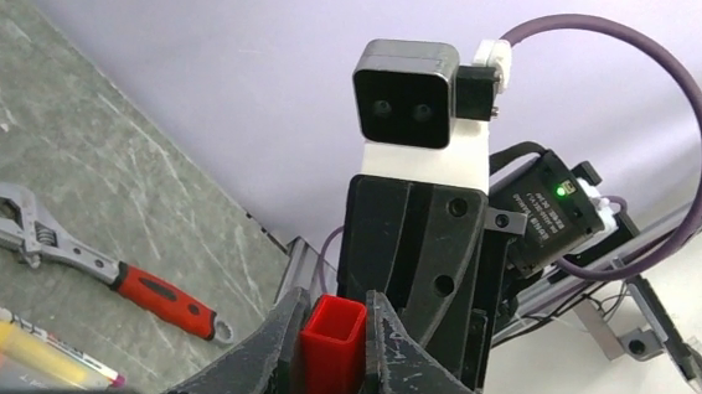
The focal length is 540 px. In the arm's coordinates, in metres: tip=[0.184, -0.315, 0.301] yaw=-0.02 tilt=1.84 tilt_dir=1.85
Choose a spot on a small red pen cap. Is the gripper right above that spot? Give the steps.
Small red pen cap: pixel (333, 332)
Spot straight below the gripper: below the image
Offset right in the image ≈ -0.008 m
Offset up in the image ≈ -0.029 m, after correcting for the viewing angle (in raw pixels, the point is above the landing spot)
Image right, in the arm's axes = (cos(yaw), sin(yaw)) = (cos(-0.02), sin(-0.02)) = (1.000, -0.020)
Image up, in the arm's axes = (-sin(yaw), cos(yaw)) = (0.020, 1.000)
Move = offset right · image right + offset up · image up = -0.008 · (1.000, -0.020) + (-0.029) · (0.020, 1.000) = (-0.009, -0.029) m
Goal = tip + move = (0.184, -0.315) + (-0.009, -0.029) = (0.175, -0.344) m
Length of the move = √((-0.009)² + (-0.029)²) = 0.030 m
Lined up (within 0.02 m)? 0.030 ≥ 0.02, so no
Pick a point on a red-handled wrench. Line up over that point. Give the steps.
Red-handled wrench: pixel (30, 233)
Spot straight below the gripper: below the image
Offset right in the image ≈ -0.094 m
Offset up in the image ≈ 0.239 m
Image right, in the arm's axes = (cos(yaw), sin(yaw)) = (cos(-0.02), sin(-0.02)) = (1.000, -0.020)
Image up, in the arm's axes = (-sin(yaw), cos(yaw)) = (0.020, 1.000)
Move = offset right · image right + offset up · image up = -0.094 · (1.000, -0.020) + 0.239 · (0.020, 1.000) = (-0.089, 0.241) m
Goal = tip + move = (0.184, -0.315) + (-0.089, 0.241) = (0.095, -0.074) m
Length of the move = √((-0.089)² + 0.241²) = 0.257 m
Already lined up (within 0.02 m)? 0.257 ≥ 0.02, so no
